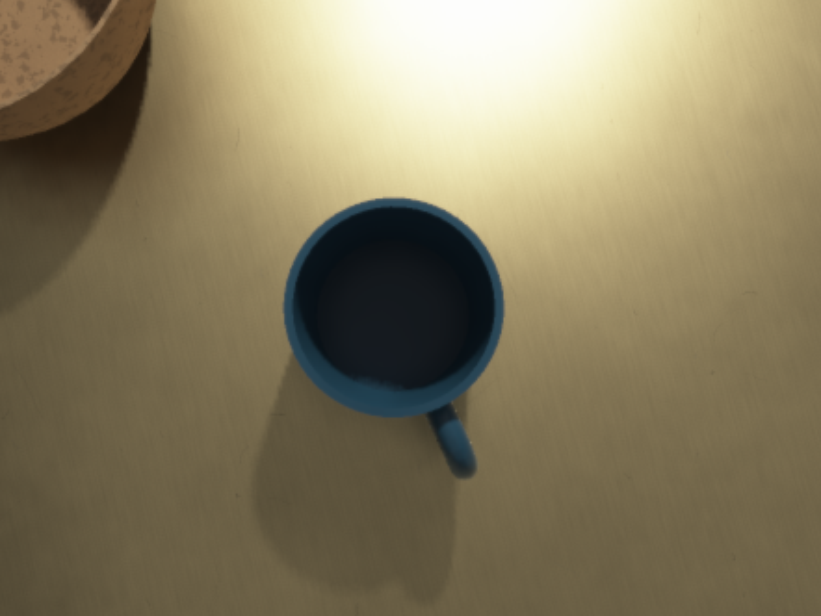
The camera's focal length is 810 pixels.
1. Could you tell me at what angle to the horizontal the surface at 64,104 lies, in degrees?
80
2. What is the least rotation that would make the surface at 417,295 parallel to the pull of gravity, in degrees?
90
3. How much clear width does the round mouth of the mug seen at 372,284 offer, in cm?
6.5
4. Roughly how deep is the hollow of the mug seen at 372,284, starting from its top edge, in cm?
6.5
